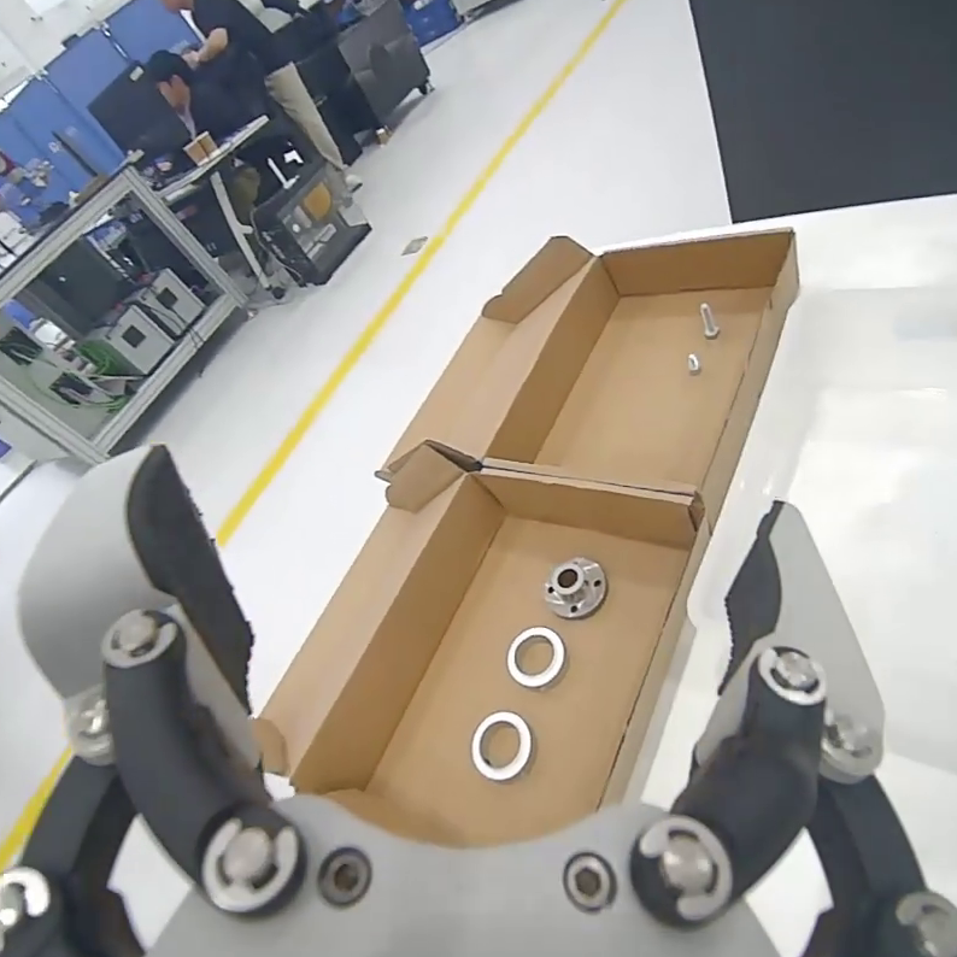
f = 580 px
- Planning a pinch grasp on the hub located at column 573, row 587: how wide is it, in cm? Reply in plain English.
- From the image, the width of the hub located at column 573, row 587 is estimated at 5.3 cm.
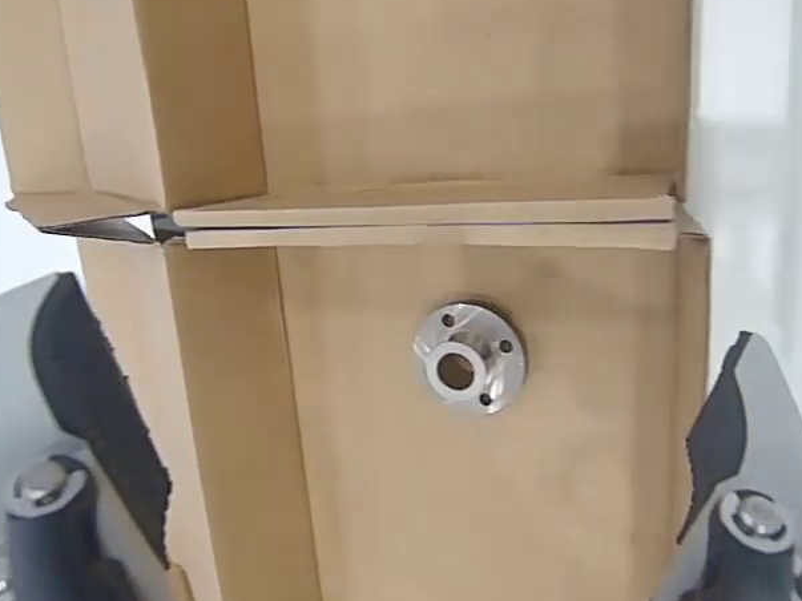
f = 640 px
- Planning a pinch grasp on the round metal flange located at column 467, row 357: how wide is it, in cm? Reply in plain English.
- From the image, the width of the round metal flange located at column 467, row 357 is estimated at 4.9 cm.
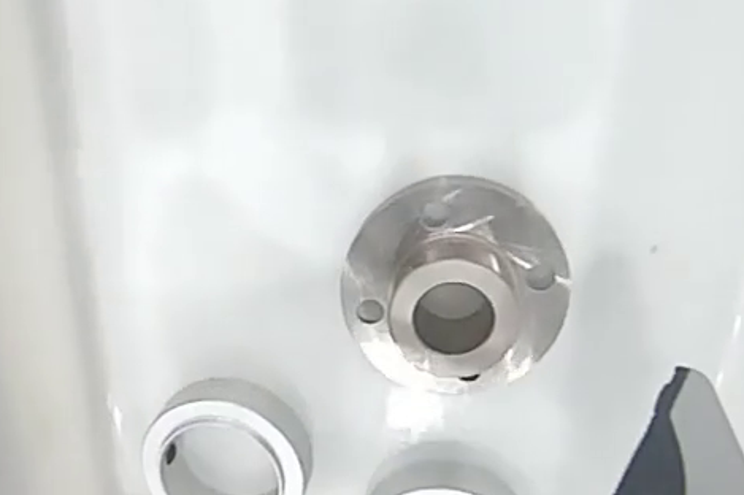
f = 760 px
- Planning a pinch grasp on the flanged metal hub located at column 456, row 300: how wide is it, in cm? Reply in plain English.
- From the image, the width of the flanged metal hub located at column 456, row 300 is estimated at 5.5 cm.
